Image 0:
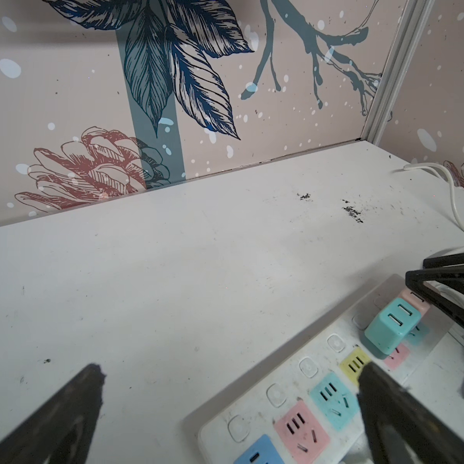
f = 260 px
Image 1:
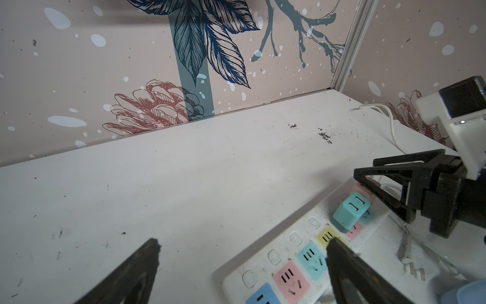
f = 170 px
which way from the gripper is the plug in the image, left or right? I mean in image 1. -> right
